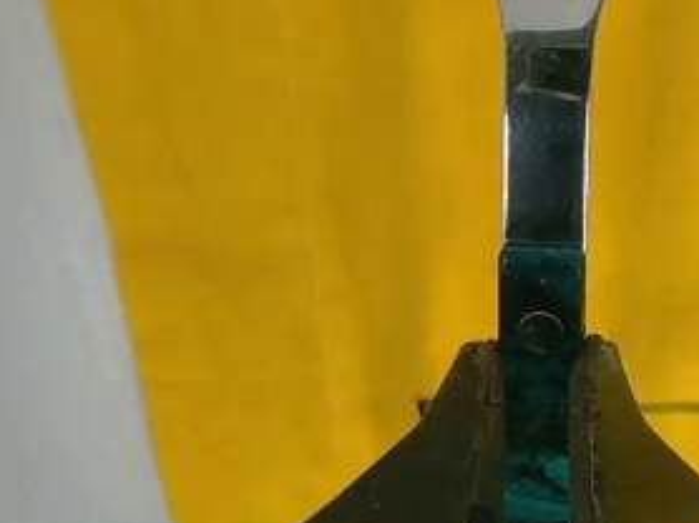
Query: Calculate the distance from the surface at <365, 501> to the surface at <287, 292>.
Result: 124 mm.
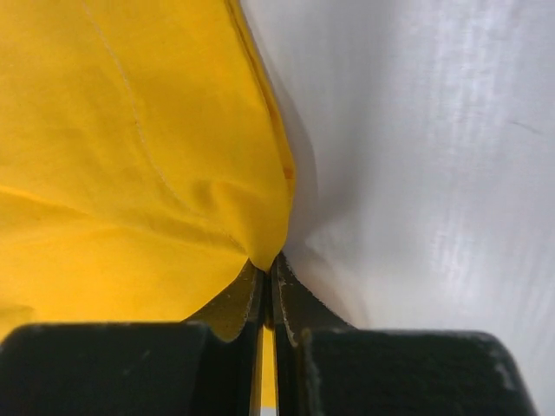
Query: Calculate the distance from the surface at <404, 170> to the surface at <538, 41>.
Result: 44 mm.
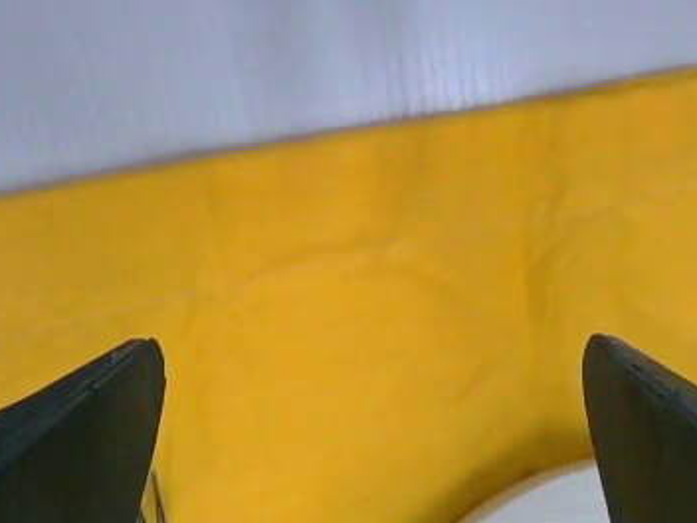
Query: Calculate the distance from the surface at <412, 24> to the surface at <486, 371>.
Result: 128 mm.
